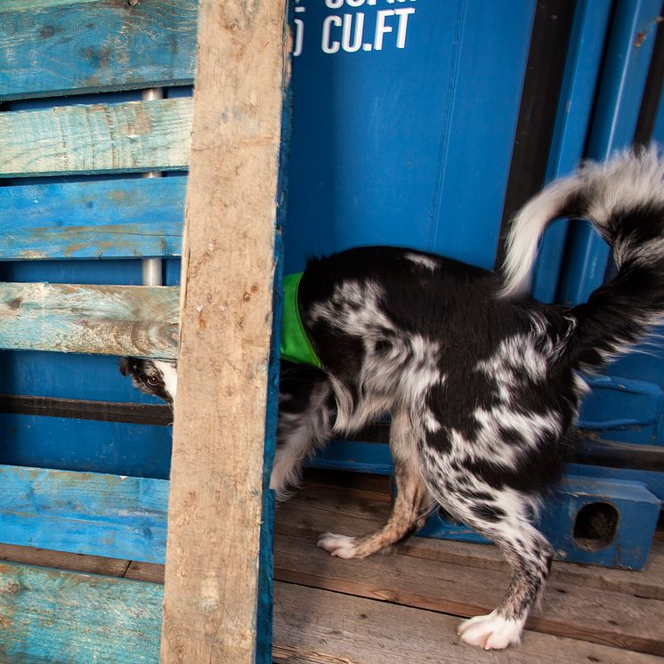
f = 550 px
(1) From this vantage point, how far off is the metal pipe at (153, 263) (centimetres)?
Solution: 89cm
